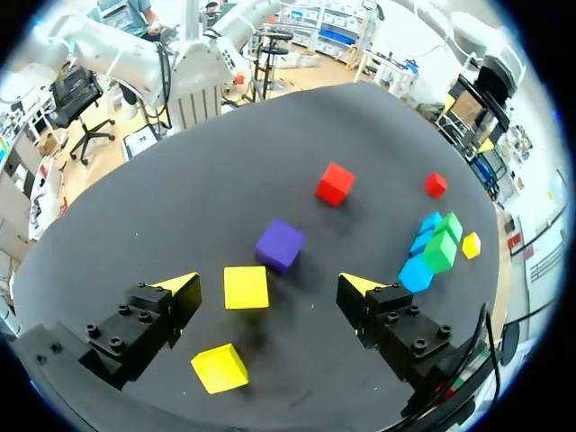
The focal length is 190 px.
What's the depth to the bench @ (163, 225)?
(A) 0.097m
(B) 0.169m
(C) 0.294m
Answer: (B) 0.169m
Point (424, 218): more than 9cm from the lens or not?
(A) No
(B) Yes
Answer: (B) Yes
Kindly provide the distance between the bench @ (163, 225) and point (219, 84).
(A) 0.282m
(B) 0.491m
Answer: (B) 0.491m
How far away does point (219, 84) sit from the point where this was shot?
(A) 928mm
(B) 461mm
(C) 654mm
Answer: (B) 461mm
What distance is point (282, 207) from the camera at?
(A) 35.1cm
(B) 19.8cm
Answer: (B) 19.8cm
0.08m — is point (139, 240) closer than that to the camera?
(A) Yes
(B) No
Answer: (B) No
